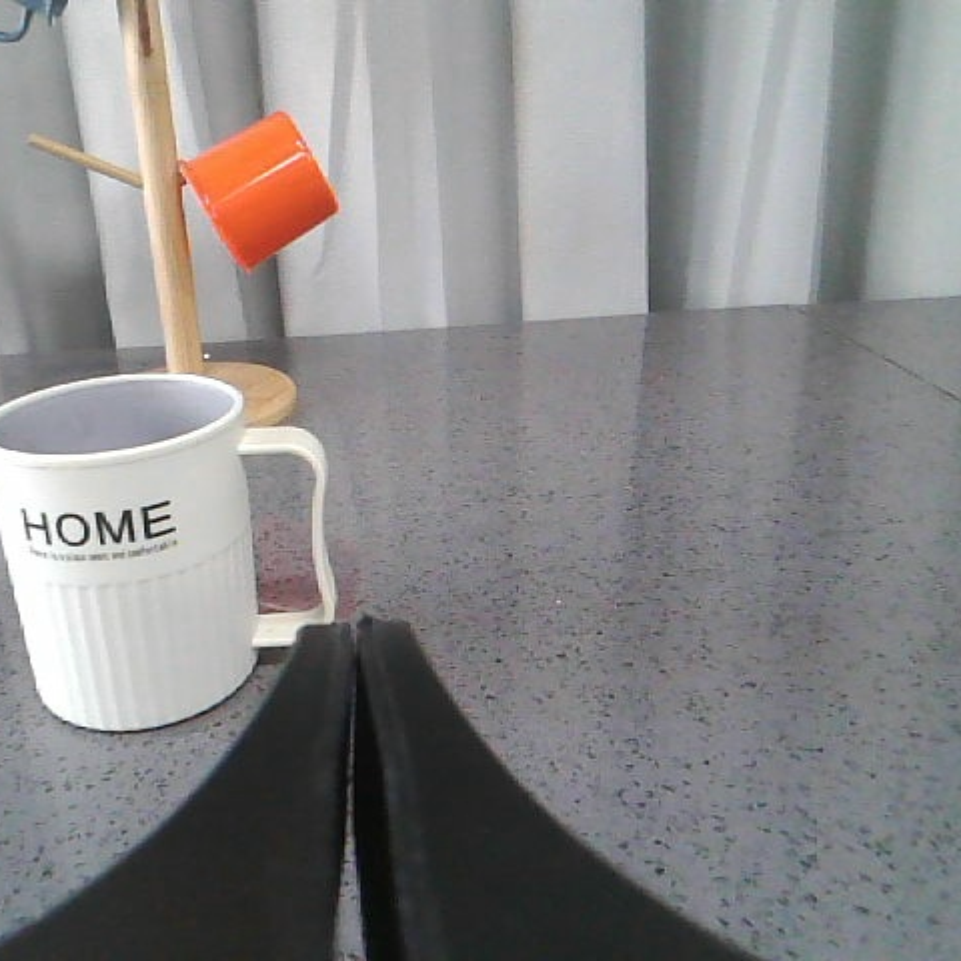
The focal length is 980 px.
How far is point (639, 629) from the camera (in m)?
0.359
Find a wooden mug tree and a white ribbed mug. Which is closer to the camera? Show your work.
Wooden mug tree: at (269, 391), depth: about 61.2 cm
White ribbed mug: at (119, 489), depth: about 28.5 cm
Depths: 28.5 < 61.2
Closer: white ribbed mug
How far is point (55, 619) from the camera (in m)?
0.307
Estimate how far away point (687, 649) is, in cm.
34.6
